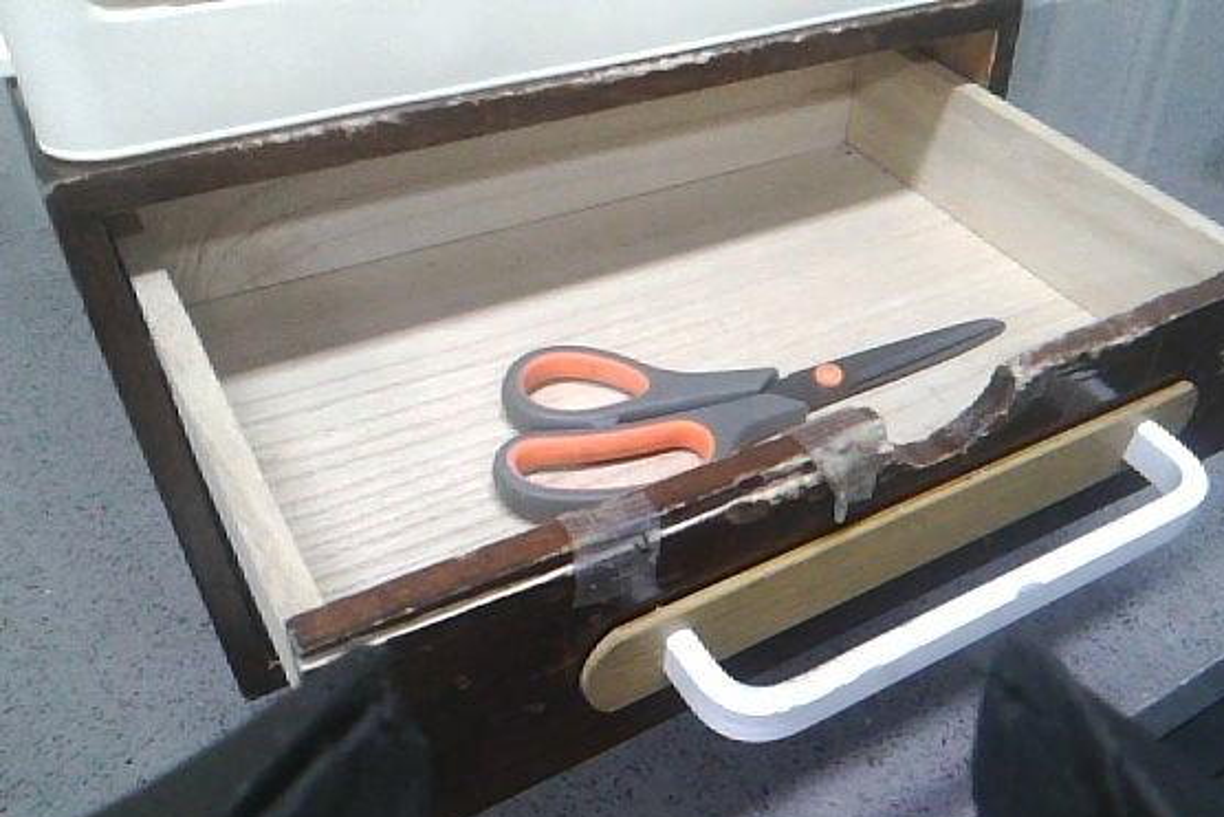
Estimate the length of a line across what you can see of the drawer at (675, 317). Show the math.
True span ≈ 33.8 cm
Endpoints: (177, 521), (1084, 151)
Span in pixels = √((1084 - 177)² + (521 - 151)²) = 980 px
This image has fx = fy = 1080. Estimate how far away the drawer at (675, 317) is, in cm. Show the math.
Depth = focal length · true span / span in pixels = 1080 · 33.8 / 980 = 37.2 cm
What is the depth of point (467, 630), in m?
0.210
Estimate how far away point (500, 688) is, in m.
0.228
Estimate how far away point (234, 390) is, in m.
0.357
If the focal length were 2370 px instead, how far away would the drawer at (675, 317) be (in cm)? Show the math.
Depth = focal length · true span / span in pixels = 2370 · 33.8 / 980 = 81.7 cm
